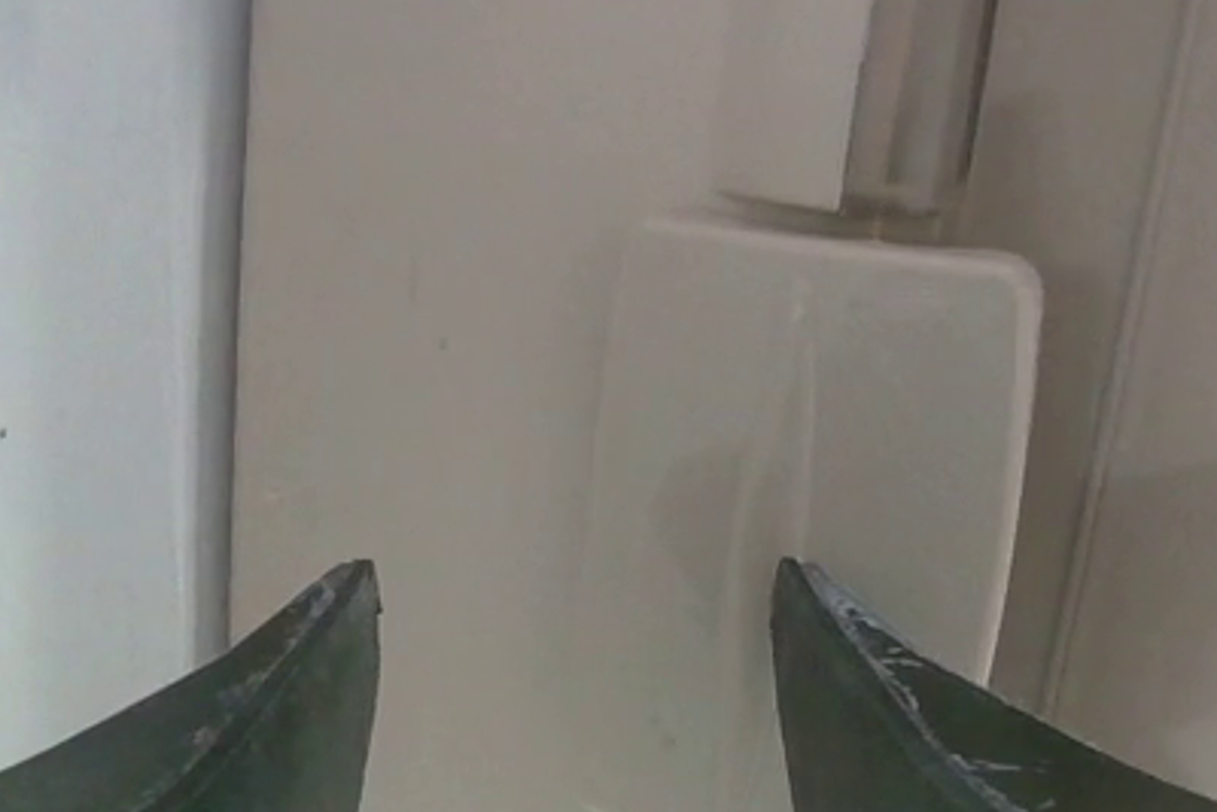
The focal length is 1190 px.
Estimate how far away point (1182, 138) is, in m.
0.159
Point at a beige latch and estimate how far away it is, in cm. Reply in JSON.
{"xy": [822, 530], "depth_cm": 14.7}
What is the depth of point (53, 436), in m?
0.168
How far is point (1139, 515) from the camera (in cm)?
17.1
